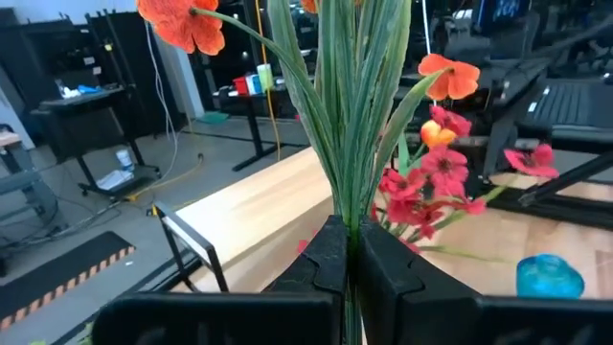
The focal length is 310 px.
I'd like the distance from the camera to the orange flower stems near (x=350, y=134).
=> About 0.10 meters
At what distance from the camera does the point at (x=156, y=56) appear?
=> About 4.42 meters
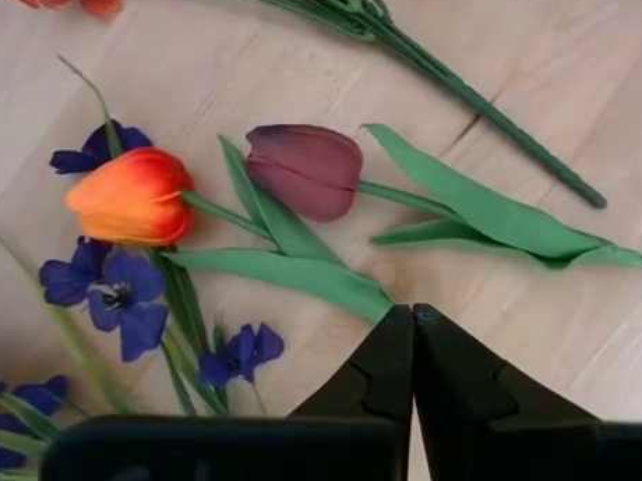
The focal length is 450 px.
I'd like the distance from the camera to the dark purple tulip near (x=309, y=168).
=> About 0.16 meters
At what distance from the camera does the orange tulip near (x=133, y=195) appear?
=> About 0.16 meters
